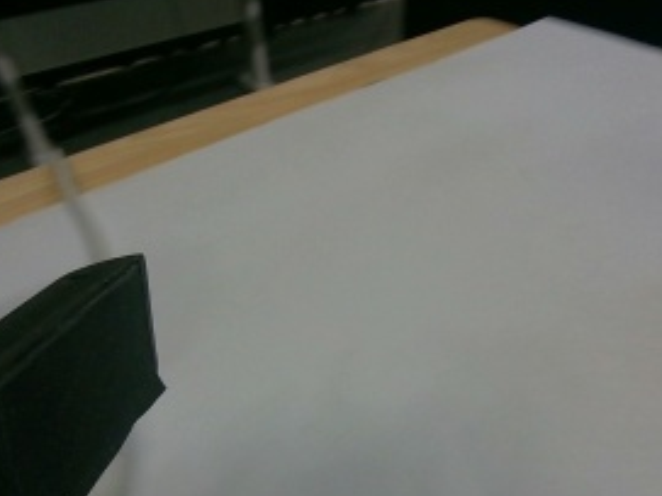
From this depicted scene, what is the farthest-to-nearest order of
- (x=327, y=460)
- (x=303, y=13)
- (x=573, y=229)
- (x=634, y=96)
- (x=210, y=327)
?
(x=303, y=13), (x=634, y=96), (x=573, y=229), (x=210, y=327), (x=327, y=460)

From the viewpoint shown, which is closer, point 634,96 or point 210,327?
point 210,327

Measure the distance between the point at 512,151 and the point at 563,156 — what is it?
3.8cm

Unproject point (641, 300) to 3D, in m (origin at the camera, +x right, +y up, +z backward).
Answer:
(0.171, -0.029, -0.279)

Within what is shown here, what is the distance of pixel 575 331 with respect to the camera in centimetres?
26.5

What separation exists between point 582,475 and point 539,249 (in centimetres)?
14.3

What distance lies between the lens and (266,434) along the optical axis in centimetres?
23.2

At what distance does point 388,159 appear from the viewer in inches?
15.75

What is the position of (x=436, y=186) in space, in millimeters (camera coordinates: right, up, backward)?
(75, 44, -370)

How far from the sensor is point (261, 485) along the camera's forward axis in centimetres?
21.5

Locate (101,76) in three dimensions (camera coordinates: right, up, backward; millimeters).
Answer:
(-851, 638, -2020)

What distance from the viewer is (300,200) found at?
36.3 cm

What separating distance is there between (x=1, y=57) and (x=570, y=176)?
1620 mm

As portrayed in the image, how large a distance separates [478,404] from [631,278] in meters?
0.130

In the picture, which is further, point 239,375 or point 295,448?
point 239,375

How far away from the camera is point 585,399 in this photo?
0.770 feet

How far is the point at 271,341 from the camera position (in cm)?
27.1

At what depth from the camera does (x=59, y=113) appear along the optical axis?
79.12 inches

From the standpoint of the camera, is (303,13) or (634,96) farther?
(303,13)

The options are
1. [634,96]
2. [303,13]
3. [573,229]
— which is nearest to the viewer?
[573,229]

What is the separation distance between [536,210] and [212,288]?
213 millimetres

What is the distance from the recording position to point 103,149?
449mm

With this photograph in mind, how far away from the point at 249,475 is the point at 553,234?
0.228 meters
